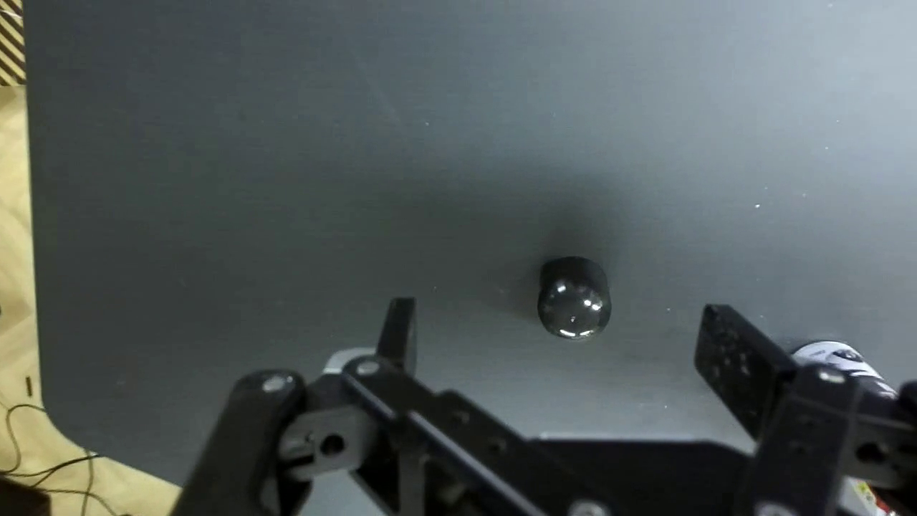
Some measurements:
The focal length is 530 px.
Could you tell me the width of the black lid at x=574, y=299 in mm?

49mm

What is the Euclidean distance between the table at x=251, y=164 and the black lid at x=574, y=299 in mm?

276mm

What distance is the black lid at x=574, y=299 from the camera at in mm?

358mm

